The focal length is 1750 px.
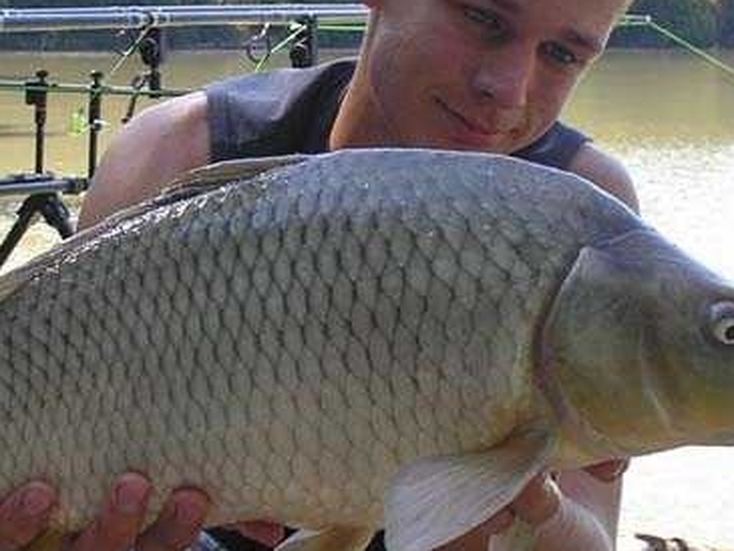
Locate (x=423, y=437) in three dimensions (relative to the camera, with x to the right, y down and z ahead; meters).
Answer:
(0.04, 0.11, 1.17)

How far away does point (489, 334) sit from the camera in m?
1.18

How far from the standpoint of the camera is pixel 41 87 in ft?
10.3

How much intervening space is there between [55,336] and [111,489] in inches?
4.6

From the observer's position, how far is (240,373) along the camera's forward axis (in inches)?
47.6

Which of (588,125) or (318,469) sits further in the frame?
(588,125)

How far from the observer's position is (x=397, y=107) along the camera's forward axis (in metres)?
1.69

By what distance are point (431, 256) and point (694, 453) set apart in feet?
21.1

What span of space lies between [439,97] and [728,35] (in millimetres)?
46320

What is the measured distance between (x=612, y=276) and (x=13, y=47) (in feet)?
104

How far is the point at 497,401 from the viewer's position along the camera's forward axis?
117cm

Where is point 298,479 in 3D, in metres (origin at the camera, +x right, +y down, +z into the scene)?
(-0.05, 0.14, 1.20)

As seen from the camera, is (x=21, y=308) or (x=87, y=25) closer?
(x=21, y=308)

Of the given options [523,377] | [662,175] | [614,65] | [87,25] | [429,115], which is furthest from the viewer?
[614,65]

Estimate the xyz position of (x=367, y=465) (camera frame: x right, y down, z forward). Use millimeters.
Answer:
(0, 128, 1188)

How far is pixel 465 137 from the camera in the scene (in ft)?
5.51

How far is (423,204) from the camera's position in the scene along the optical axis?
1224mm

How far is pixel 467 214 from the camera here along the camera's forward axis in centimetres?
121

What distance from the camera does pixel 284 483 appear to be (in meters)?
1.21

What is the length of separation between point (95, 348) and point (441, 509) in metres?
0.29

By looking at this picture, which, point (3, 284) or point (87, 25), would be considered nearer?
point (3, 284)

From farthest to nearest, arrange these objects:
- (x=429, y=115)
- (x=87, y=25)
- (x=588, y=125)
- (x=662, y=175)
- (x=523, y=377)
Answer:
(x=588, y=125) > (x=662, y=175) > (x=87, y=25) > (x=429, y=115) > (x=523, y=377)

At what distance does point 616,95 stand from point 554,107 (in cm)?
2668
